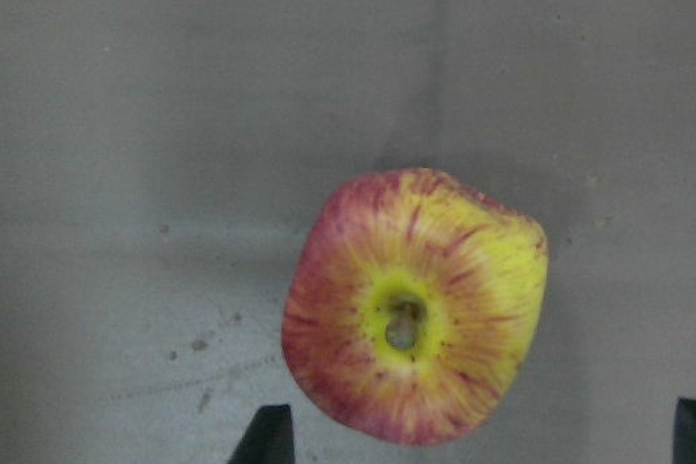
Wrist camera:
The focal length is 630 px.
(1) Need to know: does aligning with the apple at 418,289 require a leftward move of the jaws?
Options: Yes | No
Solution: Yes
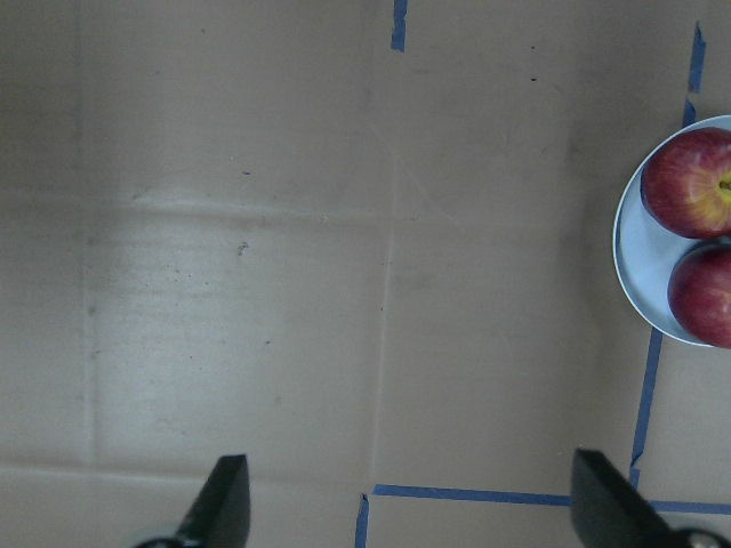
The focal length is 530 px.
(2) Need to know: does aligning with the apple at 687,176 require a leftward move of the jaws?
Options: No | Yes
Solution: No
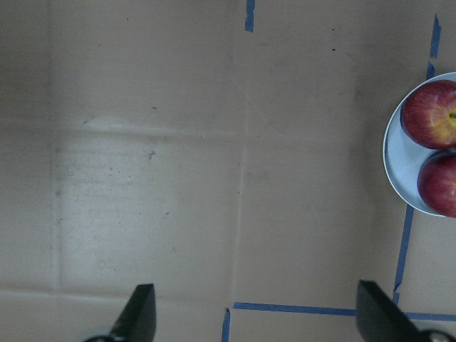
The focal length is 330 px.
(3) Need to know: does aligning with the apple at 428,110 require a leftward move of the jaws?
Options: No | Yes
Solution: No
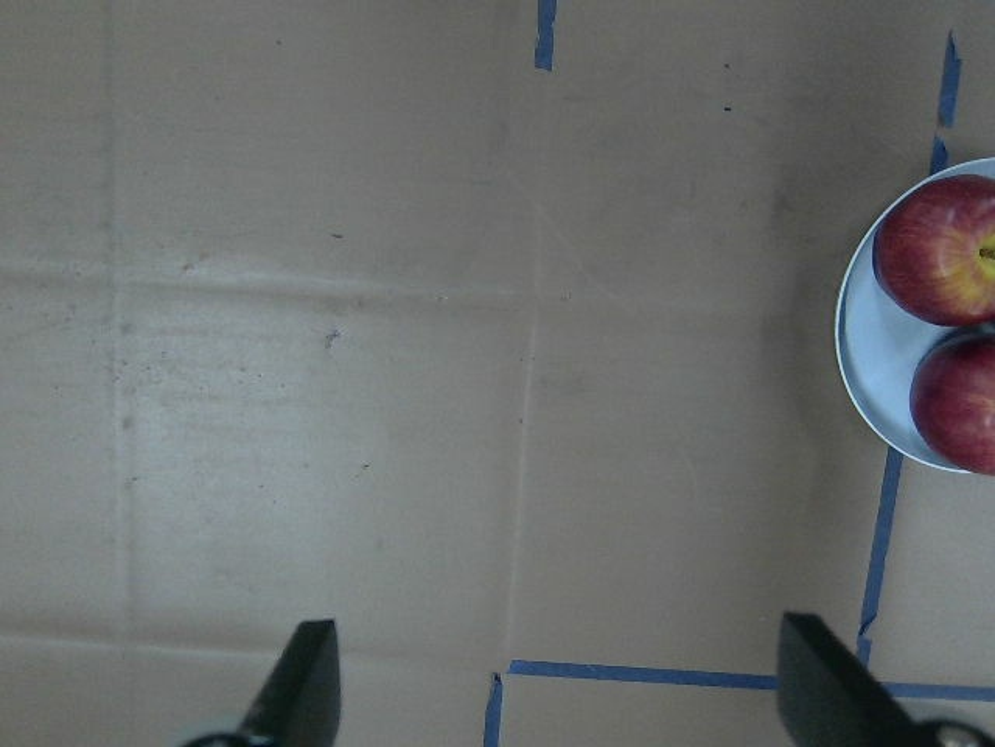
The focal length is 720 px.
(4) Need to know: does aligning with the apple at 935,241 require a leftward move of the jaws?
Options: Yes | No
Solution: No
